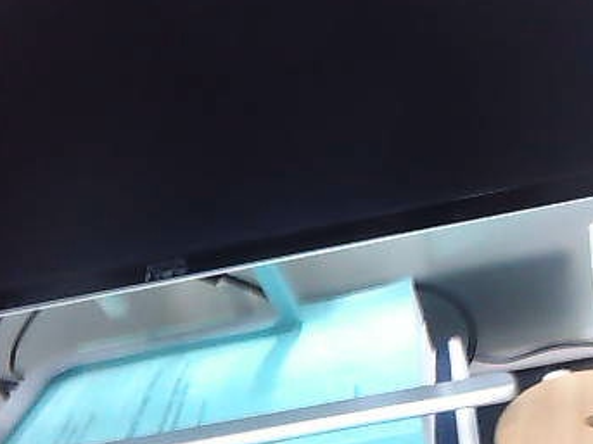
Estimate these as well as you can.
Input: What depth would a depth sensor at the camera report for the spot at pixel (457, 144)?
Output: ~0.404 metres.
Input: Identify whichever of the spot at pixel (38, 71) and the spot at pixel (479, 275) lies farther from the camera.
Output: The spot at pixel (479, 275).
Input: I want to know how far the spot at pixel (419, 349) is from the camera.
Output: ~0.462 metres.
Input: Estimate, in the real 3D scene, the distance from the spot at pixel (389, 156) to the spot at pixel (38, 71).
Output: ~0.181 metres.
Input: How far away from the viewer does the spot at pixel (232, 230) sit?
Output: ~0.432 metres.
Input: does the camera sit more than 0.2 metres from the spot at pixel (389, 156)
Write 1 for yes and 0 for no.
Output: 1
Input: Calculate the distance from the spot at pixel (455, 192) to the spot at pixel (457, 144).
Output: ~0.026 metres.
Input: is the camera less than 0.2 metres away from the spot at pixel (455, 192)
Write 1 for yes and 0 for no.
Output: 0
